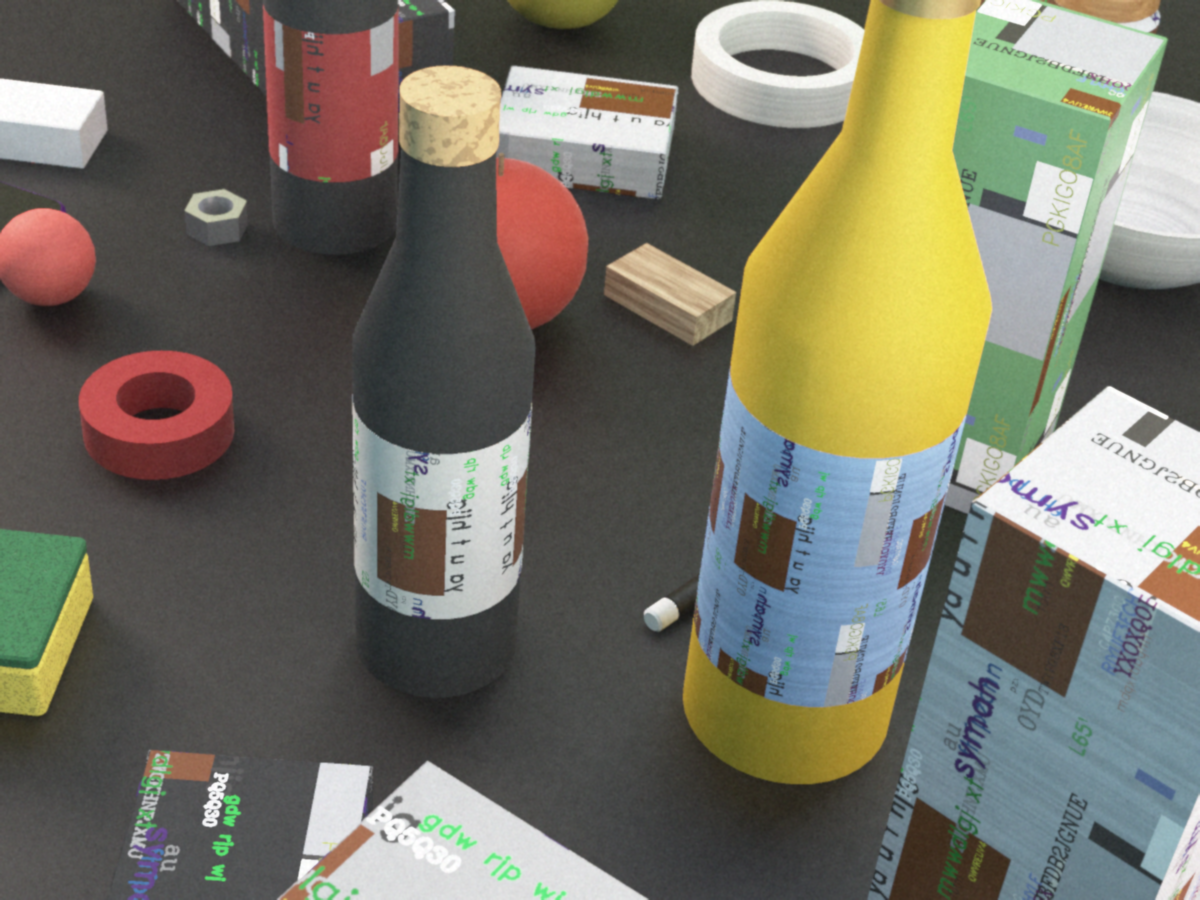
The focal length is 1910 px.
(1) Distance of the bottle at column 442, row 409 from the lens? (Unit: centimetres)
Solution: Around 60.6 cm.
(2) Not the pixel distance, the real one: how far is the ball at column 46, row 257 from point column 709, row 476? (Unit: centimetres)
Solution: Approximately 30.2 cm.
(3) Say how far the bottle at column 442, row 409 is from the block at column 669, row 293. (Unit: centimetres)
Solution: It comes to 28.3 cm.
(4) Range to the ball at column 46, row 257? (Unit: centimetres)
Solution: Roughly 82.7 cm from the viewpoint.
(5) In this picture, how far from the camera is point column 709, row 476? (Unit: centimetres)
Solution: Point column 709, row 476 sits about 79.8 cm away.
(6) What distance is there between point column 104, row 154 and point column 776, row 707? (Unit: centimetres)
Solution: Close to 49.5 cm.
